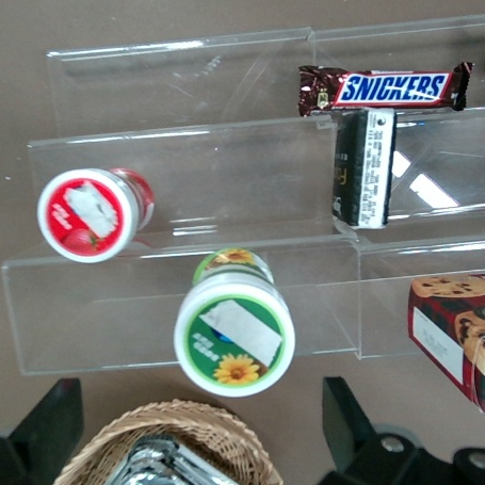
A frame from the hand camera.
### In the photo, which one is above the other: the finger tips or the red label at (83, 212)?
the red label at (83, 212)

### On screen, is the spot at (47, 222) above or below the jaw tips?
above

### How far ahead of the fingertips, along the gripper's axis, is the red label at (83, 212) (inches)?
3.4

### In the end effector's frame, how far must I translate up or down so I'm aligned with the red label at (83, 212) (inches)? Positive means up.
2.3

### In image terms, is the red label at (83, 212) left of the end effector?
yes

